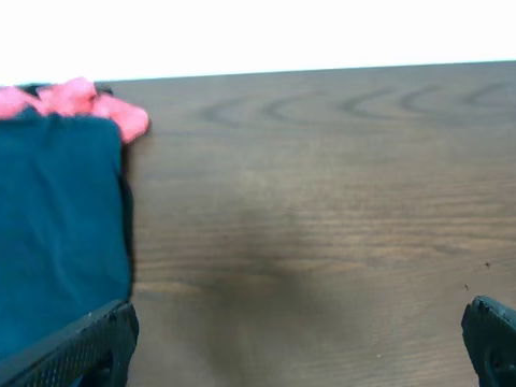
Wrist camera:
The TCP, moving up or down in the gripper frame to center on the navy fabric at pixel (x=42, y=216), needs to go 9.1 cm down.
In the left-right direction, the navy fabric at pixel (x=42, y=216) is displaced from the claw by 24.5 cm to the left.
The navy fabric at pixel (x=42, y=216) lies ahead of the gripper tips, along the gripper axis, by 21.3 cm.
